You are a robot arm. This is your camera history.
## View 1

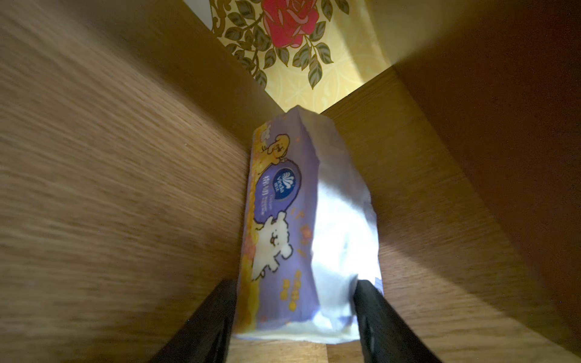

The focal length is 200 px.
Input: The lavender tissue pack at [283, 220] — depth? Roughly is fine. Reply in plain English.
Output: Maybe 10 centimeters.
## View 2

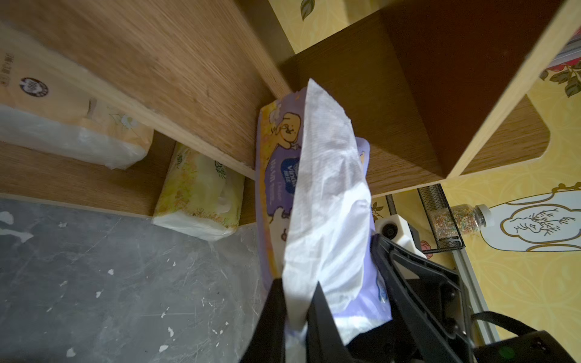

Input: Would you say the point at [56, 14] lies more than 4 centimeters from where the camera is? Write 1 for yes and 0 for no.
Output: 1
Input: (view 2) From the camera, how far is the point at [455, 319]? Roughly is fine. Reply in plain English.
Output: It's 13 centimeters away.
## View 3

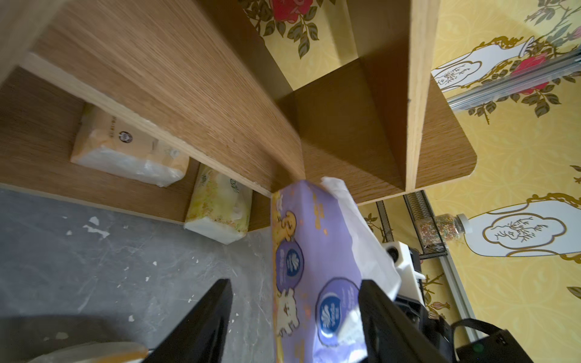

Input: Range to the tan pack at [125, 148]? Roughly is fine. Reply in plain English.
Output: Around 20 centimeters.
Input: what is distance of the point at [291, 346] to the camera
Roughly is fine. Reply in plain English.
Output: Around 14 centimeters.
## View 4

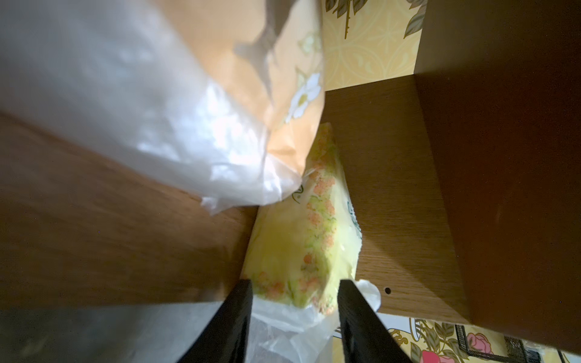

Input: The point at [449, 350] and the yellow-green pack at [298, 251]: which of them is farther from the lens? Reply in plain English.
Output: The point at [449, 350] sits farther back.
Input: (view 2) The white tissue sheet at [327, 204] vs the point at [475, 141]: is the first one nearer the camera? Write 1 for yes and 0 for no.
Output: 1
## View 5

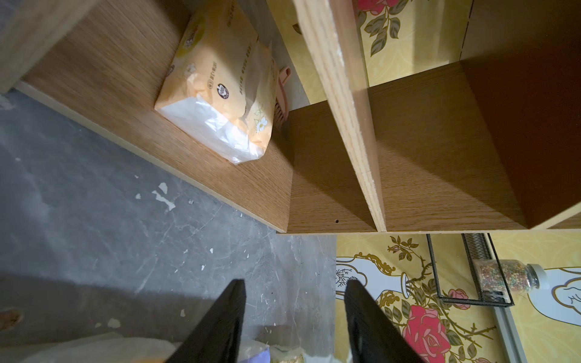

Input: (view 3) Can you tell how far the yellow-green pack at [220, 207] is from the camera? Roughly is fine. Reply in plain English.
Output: It's about 29 centimeters away.
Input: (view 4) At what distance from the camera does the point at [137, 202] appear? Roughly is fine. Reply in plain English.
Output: That's 7 centimeters.
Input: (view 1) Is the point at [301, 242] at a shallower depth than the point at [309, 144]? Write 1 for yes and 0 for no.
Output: 1
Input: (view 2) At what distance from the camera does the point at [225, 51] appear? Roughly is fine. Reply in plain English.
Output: I'd say 15 centimeters.
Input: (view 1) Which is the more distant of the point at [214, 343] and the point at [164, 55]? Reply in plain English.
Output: The point at [164, 55], it's more distant.
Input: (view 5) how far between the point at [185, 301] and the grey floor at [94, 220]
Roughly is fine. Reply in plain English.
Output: Just about 10 centimeters.
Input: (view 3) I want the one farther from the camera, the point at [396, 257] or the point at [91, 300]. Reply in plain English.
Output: It would be the point at [396, 257].
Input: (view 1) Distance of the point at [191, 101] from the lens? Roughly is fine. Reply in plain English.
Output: Approximately 15 centimeters.
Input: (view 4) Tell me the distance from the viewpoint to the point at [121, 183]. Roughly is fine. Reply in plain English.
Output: The camera is 6 centimeters from the point at [121, 183].
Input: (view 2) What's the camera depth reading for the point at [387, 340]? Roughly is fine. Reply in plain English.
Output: Its depth is about 16 centimeters.
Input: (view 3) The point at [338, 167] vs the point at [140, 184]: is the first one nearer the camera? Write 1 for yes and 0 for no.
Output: 0
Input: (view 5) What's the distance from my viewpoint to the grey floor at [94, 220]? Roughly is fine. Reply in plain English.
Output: Somewhere near 14 centimeters.
